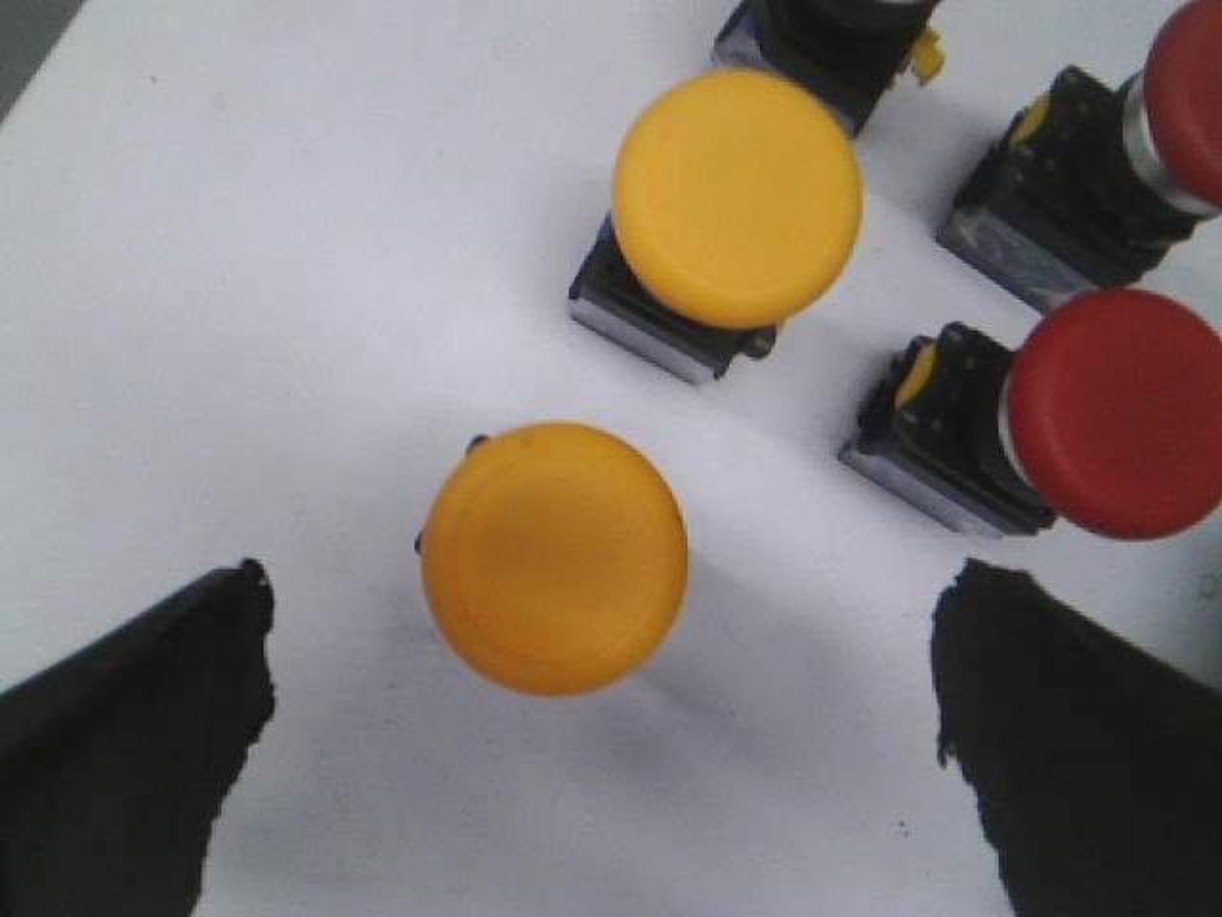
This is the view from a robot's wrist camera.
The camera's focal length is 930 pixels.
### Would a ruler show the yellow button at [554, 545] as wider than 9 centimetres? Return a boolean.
false

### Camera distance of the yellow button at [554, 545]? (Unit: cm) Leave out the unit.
13.1

